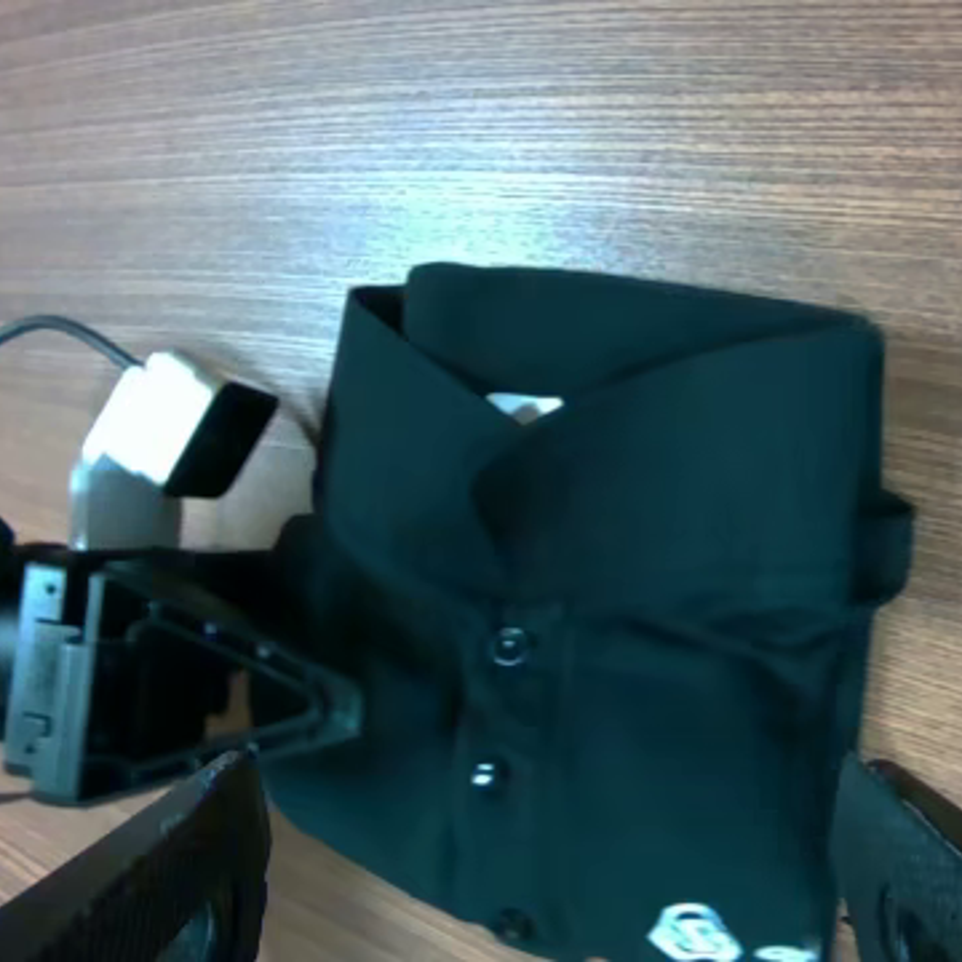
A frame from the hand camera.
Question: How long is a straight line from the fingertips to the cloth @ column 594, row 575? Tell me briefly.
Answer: The cloth @ column 594, row 575 is located 0.155 meters from the end effector's fingertips.

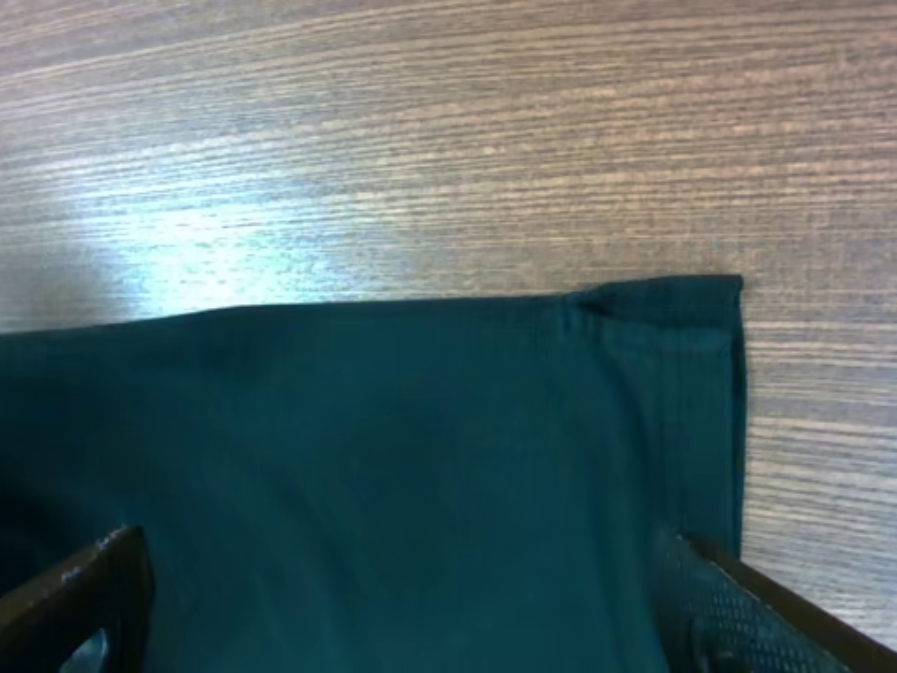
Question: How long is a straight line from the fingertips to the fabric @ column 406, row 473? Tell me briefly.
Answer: The fabric @ column 406, row 473 is located 0.107 meters from the end effector's fingertips.

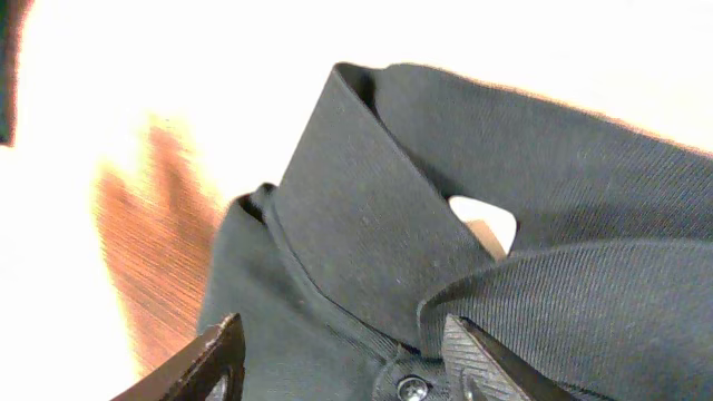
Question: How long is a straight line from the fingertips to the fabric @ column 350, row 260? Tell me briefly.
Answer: The fabric @ column 350, row 260 is located 0.053 meters from the end effector's fingertips.

